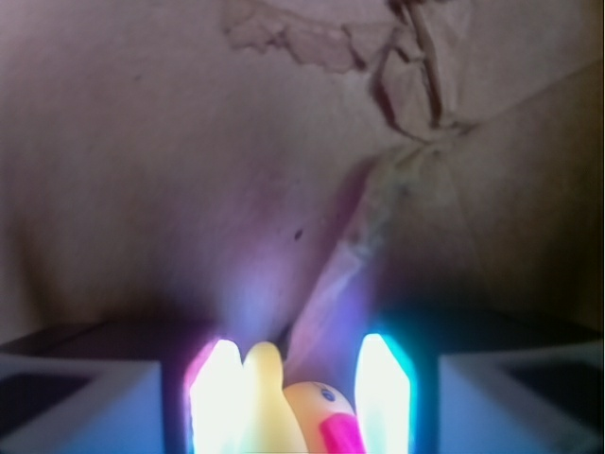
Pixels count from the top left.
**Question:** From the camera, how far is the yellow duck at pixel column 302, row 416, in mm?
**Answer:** 64mm.

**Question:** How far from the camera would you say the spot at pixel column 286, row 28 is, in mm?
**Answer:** 45mm.

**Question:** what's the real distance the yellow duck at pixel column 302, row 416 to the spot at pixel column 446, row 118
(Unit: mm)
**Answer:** 64mm.

